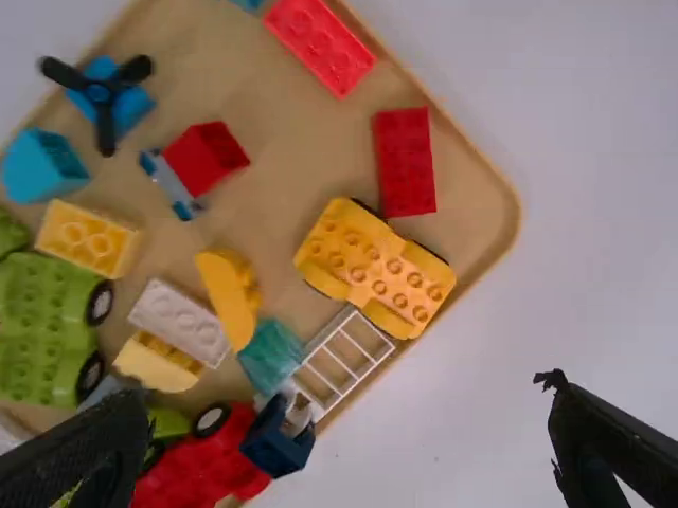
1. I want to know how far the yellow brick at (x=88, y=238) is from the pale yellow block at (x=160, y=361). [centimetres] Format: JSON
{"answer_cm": 8.4}
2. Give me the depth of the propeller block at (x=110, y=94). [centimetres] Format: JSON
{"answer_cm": 22.8}
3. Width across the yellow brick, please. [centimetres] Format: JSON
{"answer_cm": 3.3}
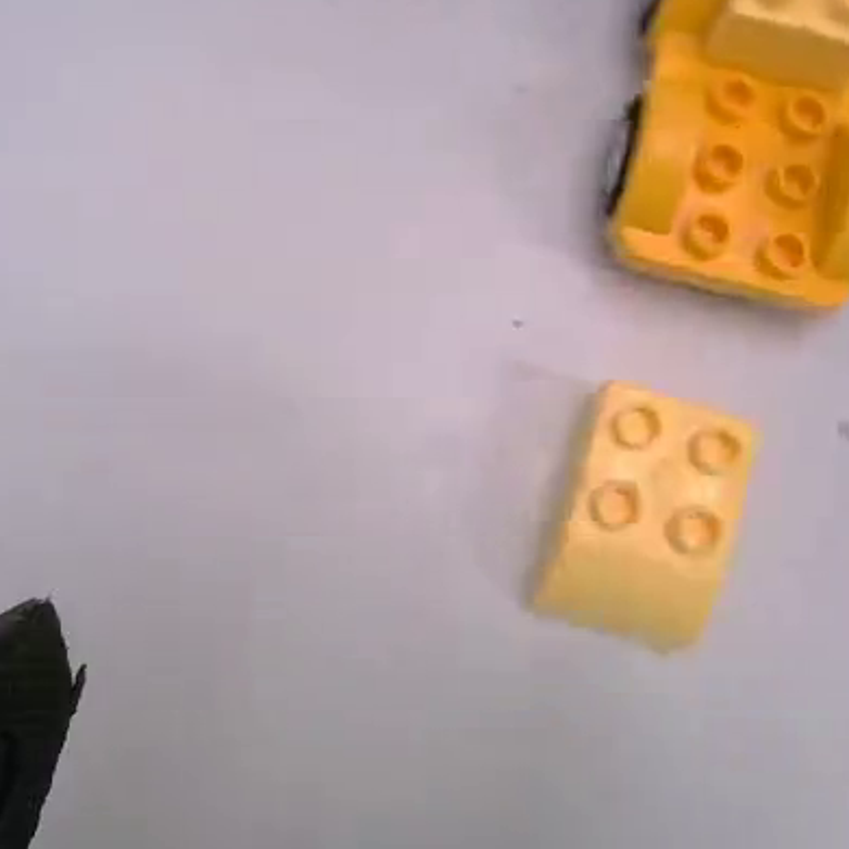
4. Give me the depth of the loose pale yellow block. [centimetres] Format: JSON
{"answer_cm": 16.4}
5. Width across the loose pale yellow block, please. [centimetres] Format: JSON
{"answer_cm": 3.4}
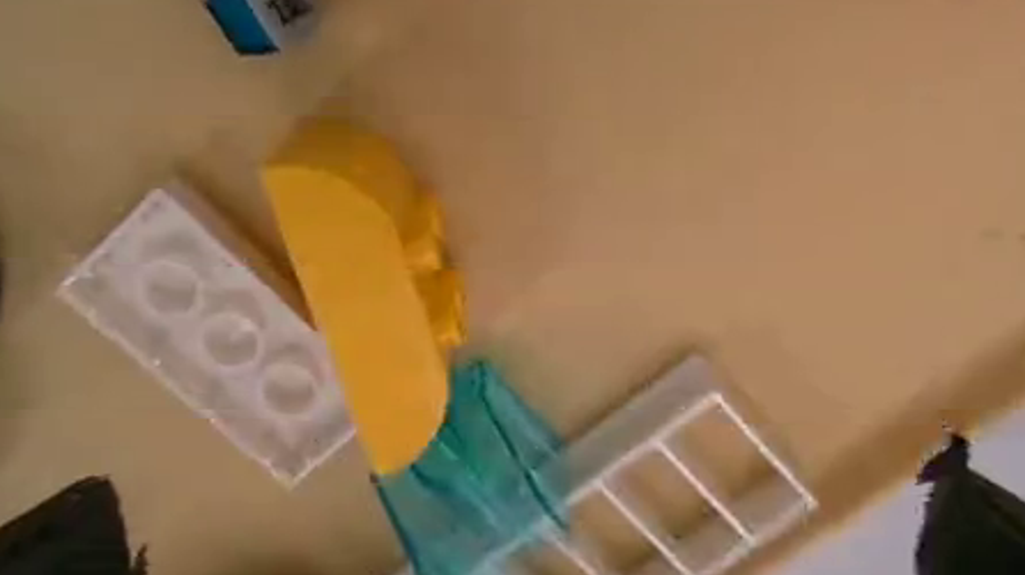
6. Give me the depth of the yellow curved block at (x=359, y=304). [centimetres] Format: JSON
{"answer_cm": 16.2}
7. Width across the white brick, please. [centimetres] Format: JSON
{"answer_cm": 3.1}
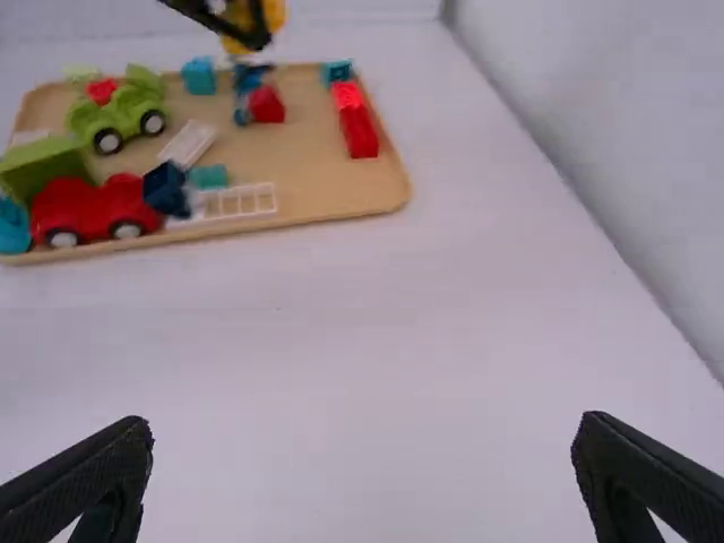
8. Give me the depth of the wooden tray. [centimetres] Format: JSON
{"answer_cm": 43.0}
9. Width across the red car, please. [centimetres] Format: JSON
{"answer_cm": 4.7}
